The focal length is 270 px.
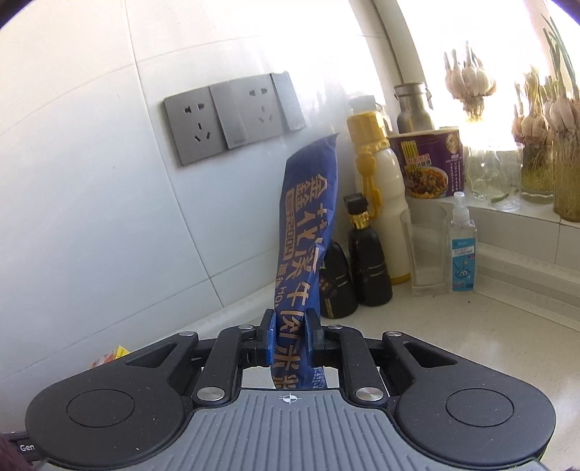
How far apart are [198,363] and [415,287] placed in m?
0.341

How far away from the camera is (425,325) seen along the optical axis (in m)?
0.296

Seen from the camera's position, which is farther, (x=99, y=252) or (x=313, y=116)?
(x=313, y=116)

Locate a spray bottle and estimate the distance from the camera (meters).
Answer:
(462, 246), 0.290 meters

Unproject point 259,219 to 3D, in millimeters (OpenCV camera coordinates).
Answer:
(-44, -41, 351)

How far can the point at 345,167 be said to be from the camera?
39.4 centimetres

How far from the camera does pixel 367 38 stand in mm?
372

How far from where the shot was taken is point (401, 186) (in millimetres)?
342

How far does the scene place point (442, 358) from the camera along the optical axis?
0.229 ft

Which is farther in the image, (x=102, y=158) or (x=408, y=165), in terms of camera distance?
(x=408, y=165)

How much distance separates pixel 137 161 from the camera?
265 millimetres

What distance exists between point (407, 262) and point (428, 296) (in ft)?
0.191

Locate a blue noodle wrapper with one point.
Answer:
[308,217]

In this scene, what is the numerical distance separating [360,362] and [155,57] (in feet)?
1.204

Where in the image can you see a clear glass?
[428,249]

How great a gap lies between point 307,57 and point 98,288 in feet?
1.388

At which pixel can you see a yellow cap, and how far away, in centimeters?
(367, 128), 31.6 centimeters

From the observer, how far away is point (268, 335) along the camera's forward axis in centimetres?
9.4

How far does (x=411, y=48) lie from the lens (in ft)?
1.188

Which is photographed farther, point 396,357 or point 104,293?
point 104,293

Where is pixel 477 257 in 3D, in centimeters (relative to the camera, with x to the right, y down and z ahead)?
(23.0, 0.8, 28.8)

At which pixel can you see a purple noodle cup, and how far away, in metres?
[428,163], 0.348 metres
